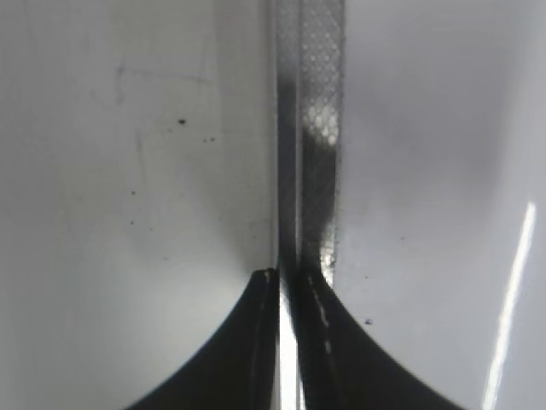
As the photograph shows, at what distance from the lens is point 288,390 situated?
5.48 inches

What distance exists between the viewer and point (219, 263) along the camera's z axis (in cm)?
12.6

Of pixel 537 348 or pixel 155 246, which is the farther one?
pixel 537 348

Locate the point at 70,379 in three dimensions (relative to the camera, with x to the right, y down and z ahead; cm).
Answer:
(-6.5, 6.1, 13.7)

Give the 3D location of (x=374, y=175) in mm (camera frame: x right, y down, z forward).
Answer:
(28, -4, 118)

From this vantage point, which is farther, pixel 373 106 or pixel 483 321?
pixel 483 321

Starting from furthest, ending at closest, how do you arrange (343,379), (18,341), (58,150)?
1. (18,341)
2. (58,150)
3. (343,379)

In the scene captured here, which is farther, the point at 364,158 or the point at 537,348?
the point at 537,348

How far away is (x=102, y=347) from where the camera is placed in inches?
5.25

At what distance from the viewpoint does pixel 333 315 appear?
0.297 feet

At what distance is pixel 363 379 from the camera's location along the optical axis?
0.07 metres

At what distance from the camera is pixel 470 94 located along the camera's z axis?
0.368 ft

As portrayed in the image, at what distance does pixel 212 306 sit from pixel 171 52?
7.5 centimetres

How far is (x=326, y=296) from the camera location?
0.10 meters

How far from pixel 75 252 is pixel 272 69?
7.5 centimetres

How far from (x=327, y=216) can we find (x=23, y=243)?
8.6cm

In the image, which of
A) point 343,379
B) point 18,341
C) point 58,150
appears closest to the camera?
point 343,379

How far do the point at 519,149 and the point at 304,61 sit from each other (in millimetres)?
66

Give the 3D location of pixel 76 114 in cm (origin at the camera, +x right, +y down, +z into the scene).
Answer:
(-5.0, -1.9, 10.7)

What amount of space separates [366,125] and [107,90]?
6.8 cm

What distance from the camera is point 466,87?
11.1 centimetres

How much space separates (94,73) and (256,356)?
0.253 feet

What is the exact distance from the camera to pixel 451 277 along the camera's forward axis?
13.3cm
